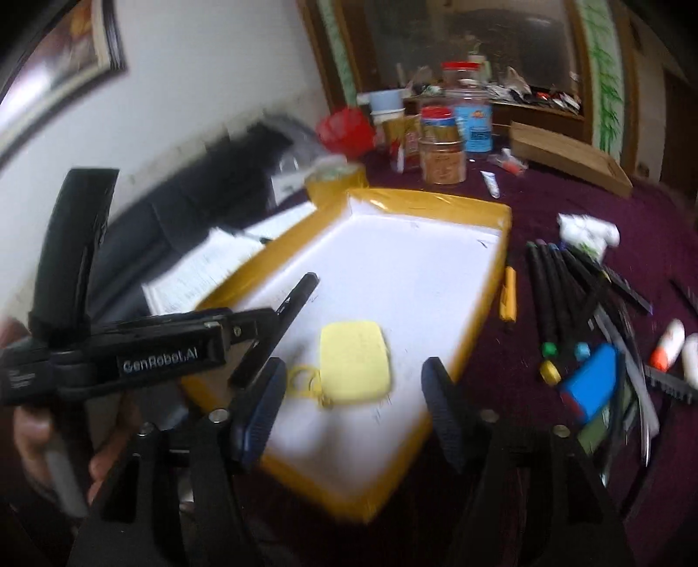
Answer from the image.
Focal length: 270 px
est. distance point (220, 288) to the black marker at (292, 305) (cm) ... 8.1
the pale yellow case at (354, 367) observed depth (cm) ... 17.0
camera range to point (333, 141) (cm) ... 107.2
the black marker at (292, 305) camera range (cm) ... 24.8
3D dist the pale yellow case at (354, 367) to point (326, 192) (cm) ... 31.6
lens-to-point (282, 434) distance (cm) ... 16.5
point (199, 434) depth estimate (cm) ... 6.3
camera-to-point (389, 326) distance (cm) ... 21.9
